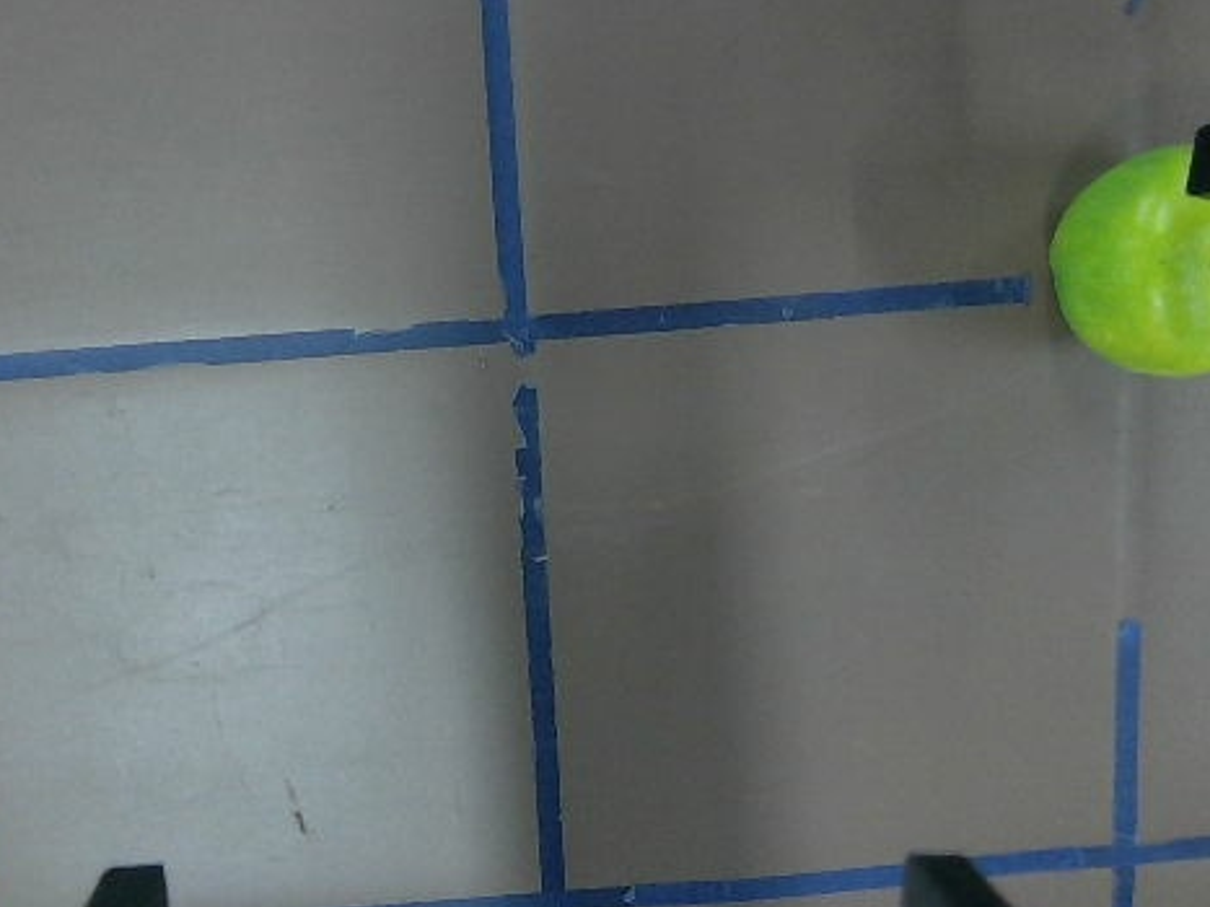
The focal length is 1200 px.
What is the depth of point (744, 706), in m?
0.49
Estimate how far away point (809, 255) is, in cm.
45.9
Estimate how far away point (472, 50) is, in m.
0.44
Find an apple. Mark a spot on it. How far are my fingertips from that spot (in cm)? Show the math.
Where the fingertips would meet: pixel (527, 886), depth ≈ 16.0 cm
Apple: pixel (1149, 263), depth ≈ 40.1 cm
Ahead = object depth − fingertip depth = 40.1 − 16.0 = 24.1 cm
Right of the fingertips ≈ 22.6 cm
Down from the fingertips ≈ -12.2 cm
Straight-line distance = √(ahead² + right² + down²) = √(24.1² + 22.6² + (-12.2)²) = 35.2 cm
